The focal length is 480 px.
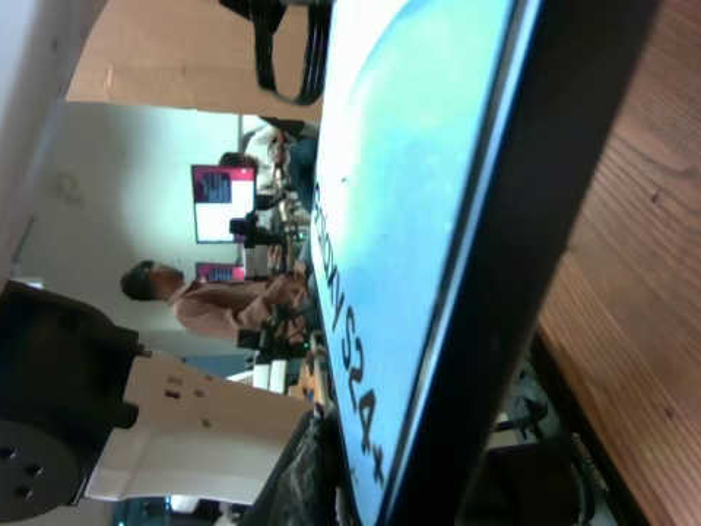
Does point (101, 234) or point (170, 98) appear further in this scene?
point (101, 234)

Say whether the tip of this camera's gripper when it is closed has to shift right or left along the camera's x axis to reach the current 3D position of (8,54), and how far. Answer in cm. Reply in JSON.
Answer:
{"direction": "left", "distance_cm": 10.8}

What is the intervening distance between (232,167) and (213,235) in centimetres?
44.0

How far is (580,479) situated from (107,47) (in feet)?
2.38

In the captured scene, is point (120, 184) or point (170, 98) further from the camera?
point (120, 184)

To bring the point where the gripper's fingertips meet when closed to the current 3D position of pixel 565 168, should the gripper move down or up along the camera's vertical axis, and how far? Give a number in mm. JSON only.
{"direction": "up", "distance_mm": 42}

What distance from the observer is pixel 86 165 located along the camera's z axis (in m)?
3.62

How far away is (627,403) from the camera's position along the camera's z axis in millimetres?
341

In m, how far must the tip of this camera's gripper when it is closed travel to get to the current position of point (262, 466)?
0.18

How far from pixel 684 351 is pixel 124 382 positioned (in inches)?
13.01

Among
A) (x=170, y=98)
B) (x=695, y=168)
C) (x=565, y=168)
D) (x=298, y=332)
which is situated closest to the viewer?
(x=565, y=168)

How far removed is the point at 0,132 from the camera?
15.8 centimetres

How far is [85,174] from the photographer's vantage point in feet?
11.91

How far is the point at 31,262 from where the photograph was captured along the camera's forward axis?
3696 mm

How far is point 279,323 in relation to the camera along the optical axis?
1790 millimetres

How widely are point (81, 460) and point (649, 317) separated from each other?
34.8 centimetres

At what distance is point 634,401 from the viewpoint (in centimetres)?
33.5

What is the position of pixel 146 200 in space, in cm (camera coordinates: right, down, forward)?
(-157.6, -48.2, 367.9)

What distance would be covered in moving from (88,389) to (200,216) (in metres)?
2.74

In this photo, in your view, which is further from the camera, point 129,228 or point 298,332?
point 129,228

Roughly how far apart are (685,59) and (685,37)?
0.047ft

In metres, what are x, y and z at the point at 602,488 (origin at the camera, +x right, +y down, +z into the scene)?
(0.181, 0.162, 0.335)

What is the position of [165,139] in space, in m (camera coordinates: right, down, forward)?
(-1.402, -0.940, 3.605)

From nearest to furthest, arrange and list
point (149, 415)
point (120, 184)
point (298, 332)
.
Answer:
1. point (149, 415)
2. point (298, 332)
3. point (120, 184)

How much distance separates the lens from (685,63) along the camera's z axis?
29.9 cm

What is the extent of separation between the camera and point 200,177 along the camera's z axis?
2717mm

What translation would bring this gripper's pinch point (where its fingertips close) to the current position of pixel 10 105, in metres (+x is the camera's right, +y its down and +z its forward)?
(-0.113, -0.086, 0.061)
